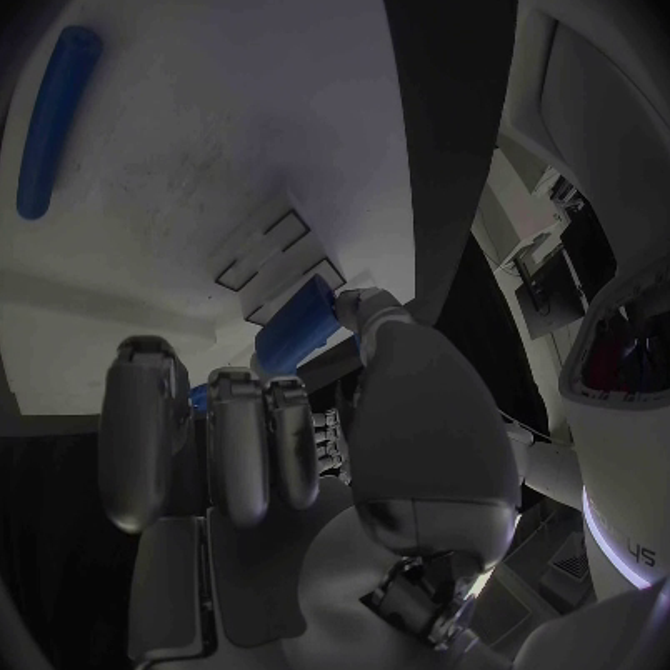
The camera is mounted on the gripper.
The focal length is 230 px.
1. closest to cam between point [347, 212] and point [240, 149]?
That's point [240, 149].
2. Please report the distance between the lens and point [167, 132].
It's roughly 5.3 centimeters from the lens.
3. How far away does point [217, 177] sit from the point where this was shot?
7.8 centimeters, roughly.
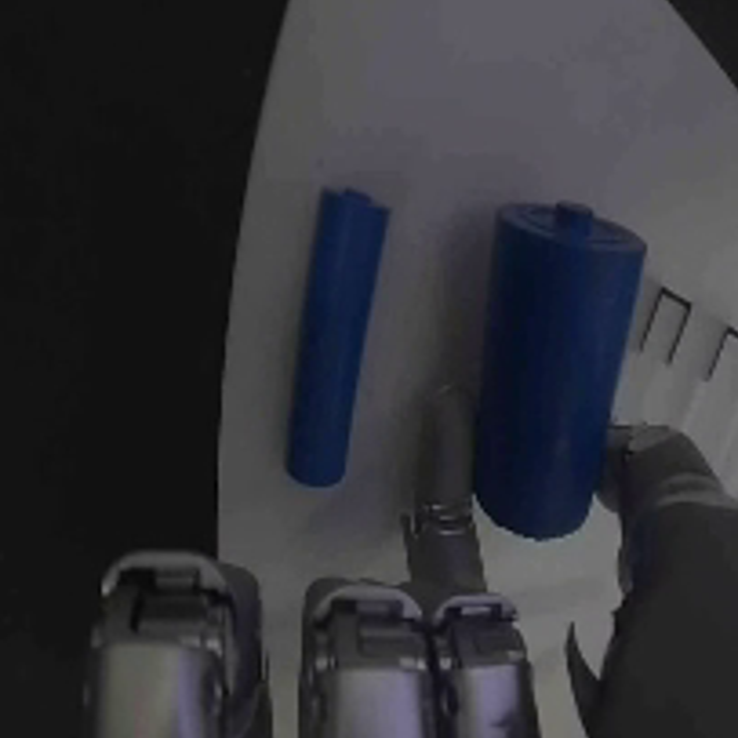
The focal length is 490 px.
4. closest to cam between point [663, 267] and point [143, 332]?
That's point [143, 332].
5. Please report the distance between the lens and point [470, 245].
It's roughly 12.3 centimeters from the lens.
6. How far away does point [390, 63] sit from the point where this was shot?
10.4 centimeters, roughly.
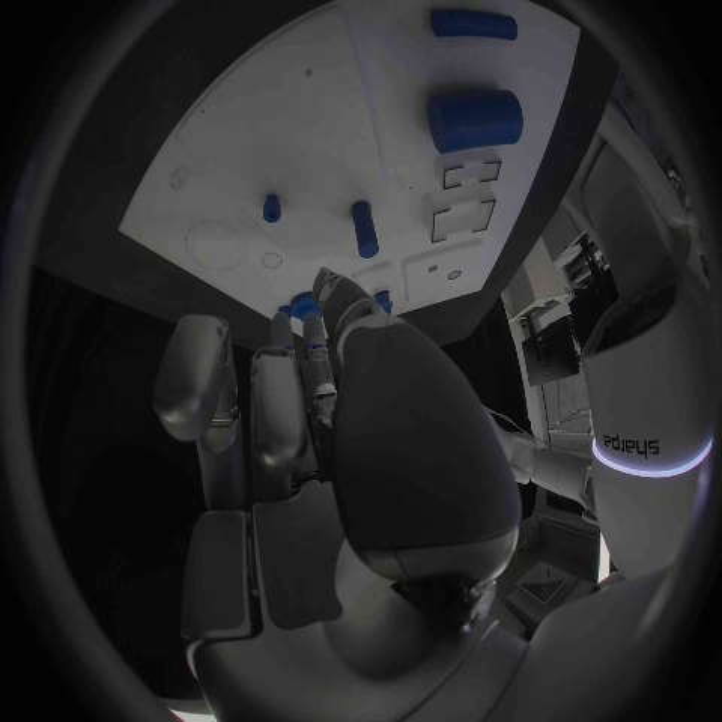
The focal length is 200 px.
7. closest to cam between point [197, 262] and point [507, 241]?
That's point [197, 262].
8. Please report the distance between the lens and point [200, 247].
It's roughly 15.1 centimeters from the lens.
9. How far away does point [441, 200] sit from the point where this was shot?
15.1 centimeters, roughly.
